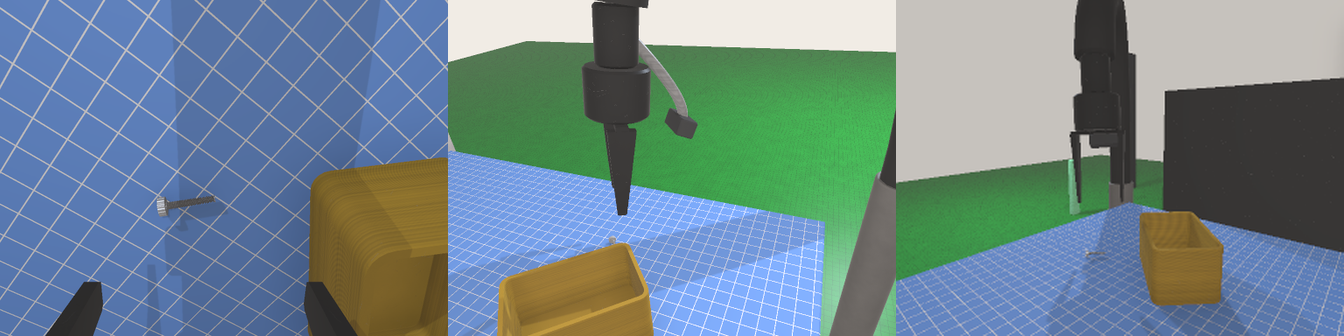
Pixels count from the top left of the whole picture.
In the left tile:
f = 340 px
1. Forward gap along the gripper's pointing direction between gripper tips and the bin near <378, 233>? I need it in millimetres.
approx. 34 millimetres
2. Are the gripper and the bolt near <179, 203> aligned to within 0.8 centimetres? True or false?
false
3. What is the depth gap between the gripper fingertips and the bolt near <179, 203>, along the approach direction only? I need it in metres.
approx. 0.091 metres
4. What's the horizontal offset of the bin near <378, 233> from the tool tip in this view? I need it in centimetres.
8.0 centimetres right
